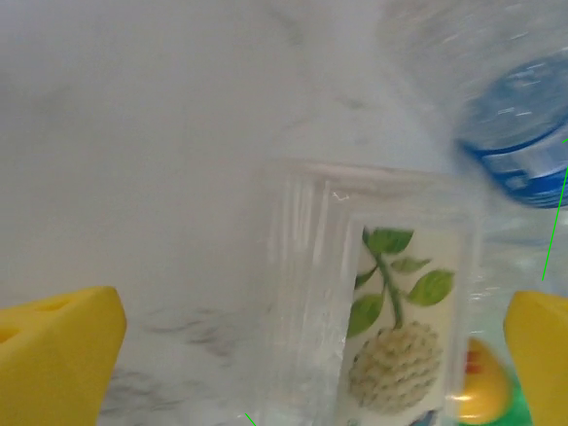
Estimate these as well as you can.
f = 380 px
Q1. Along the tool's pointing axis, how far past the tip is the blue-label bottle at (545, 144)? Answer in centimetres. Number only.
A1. 7.9

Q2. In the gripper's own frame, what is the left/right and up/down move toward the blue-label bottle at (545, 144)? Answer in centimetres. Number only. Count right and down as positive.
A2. [+9.5, -1.2]

